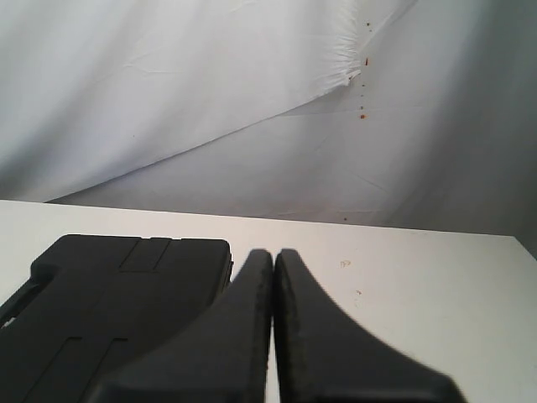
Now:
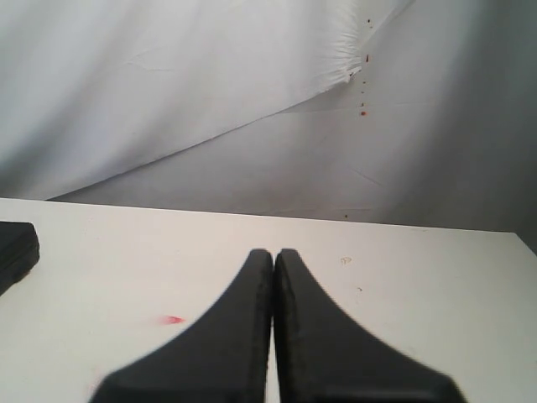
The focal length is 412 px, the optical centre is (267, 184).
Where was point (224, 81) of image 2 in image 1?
[224, 83]
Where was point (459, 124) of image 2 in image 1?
[458, 127]
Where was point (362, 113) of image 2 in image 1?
[362, 116]
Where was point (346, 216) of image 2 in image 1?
[345, 219]
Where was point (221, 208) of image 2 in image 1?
[220, 211]
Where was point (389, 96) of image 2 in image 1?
[389, 99]
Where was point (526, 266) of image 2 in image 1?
[526, 269]
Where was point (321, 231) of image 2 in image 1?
[321, 233]
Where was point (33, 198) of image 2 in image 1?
[32, 200]
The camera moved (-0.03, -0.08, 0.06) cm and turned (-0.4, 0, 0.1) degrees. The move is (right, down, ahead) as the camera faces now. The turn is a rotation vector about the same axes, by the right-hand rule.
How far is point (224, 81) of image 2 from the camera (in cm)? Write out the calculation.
Same point in image 1: (224, 83)
Lens distortion: small
Corrected for the turn = (224, 83) rotated by (0.4, 0, -0.1) degrees = (224, 80)
Disparity in y = 80 - 81 = -1 px, too small to triangulate
Depth: about 86.2 cm
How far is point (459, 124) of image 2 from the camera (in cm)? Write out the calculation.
Same point in image 1: (458, 127)
Lens distortion: small
Corrected for the turn = (458, 127) rotated by (0.4, 0, -0.1) degrees = (458, 124)
Disparity in x = 458 - 459 = -1 px, too small to triangulate
Depth: about 87.5 cm
